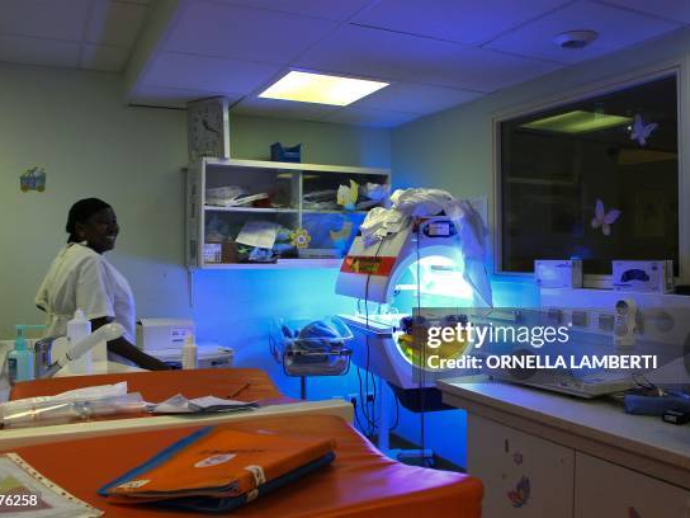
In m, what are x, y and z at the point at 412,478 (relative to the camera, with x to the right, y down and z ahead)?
(0.10, 0.31, 0.84)

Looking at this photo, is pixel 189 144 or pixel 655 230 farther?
pixel 189 144

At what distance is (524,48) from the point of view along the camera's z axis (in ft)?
8.73

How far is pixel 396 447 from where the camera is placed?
415 centimetres

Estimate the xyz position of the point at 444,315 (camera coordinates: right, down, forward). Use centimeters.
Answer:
(51, 29, 308)

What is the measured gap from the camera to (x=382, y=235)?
10.9ft

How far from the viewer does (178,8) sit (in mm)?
2234

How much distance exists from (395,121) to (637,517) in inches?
119

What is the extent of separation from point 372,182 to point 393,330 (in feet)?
4.17

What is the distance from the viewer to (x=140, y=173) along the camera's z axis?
12.1 feet

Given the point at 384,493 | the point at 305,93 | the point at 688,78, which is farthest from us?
the point at 305,93

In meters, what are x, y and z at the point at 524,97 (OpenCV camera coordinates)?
(0.96, -0.86, 3.19)

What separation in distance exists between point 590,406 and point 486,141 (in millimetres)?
1872

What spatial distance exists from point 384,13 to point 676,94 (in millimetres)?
1259

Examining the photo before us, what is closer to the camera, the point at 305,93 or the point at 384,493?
the point at 384,493

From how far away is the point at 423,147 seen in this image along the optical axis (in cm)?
403

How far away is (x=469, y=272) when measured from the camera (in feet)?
10.5

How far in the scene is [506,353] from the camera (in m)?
2.47

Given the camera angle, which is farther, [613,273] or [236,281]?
[236,281]

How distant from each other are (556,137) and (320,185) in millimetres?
1593

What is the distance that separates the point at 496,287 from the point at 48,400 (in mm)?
2587

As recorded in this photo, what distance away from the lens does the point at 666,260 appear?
2.45 m

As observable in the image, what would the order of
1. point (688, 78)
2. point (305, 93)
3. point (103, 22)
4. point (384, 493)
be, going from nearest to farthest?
point (384, 493) < point (688, 78) < point (103, 22) < point (305, 93)
